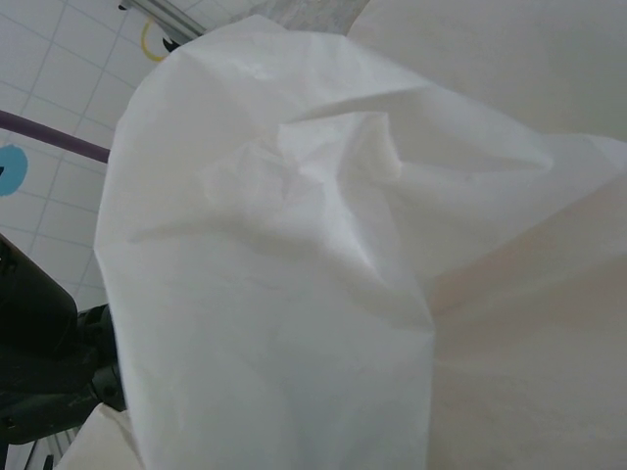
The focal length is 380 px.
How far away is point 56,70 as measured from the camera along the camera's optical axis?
2.067 feet

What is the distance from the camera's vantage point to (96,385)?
0.182 metres

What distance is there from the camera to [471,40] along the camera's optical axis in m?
0.295

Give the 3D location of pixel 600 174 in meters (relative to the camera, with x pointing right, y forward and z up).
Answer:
(0.155, 0.207, 0.033)

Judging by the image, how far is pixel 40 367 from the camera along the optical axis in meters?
0.156

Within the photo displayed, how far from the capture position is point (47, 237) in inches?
25.81

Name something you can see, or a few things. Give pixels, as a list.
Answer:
- bag (294, 255)

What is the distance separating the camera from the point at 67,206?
66.9 centimetres

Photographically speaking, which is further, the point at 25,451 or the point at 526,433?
the point at 25,451

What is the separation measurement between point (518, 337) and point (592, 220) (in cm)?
7.5

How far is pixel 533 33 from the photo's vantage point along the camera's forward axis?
0.261 metres

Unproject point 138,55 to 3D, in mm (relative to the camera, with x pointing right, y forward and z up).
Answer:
(-334, 710, 338)

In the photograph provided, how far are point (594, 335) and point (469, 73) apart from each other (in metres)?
0.198

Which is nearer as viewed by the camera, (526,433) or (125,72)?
(526,433)

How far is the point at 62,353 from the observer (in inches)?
6.48

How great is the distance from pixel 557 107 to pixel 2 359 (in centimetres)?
31.1

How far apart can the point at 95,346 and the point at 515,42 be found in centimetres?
32.4
